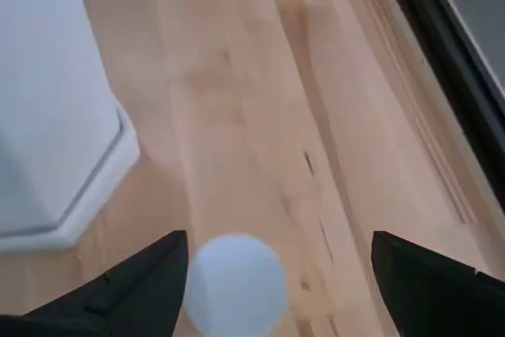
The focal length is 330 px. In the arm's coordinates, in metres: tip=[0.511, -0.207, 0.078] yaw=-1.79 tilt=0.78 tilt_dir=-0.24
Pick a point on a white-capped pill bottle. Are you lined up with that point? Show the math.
White-capped pill bottle: at (234, 287)
Spot straight below the gripper: (270, 277)
Error right in the picture ~ -0.016 m
Error up in the picture ~ -0.014 m
Picture right, in the arm's axes = (cos(yaw), sin(yaw)) = (cos(-1.79), sin(-1.79)) = (-0.217, -0.976)
Picture up, in the arm's axes = (-sin(yaw), cos(yaw)) = (0.976, -0.217)
Move = error right * picture right + error up * picture up = -0.016 * (-0.217, -0.976) + (-0.014) * (0.976, -0.217) = (-0.010, 0.019) m
New position = tip + move = (0.511, -0.207) + (-0.010, 0.019) = (0.501, -0.188) m
Distance to move = sqrt((-0.010)**2 + 0.019**2) = 0.021 m
Lined up (within 0.02 m)? 0.021 >= 0.02, so no
